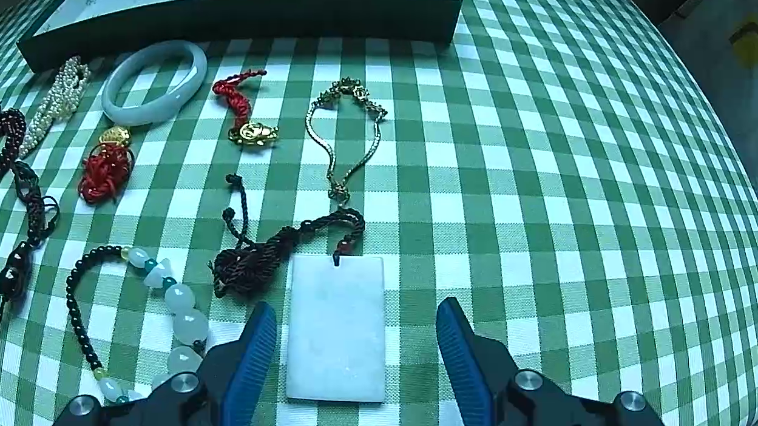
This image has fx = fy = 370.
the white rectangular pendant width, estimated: 3.4cm
